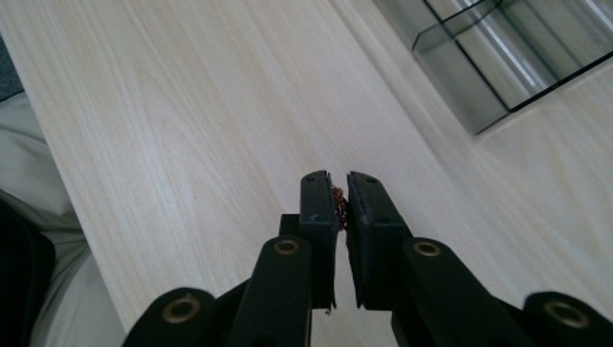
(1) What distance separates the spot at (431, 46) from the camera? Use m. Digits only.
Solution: 0.185
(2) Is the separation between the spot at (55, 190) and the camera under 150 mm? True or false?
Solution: False
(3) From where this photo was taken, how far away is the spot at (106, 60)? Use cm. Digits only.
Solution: 20.2
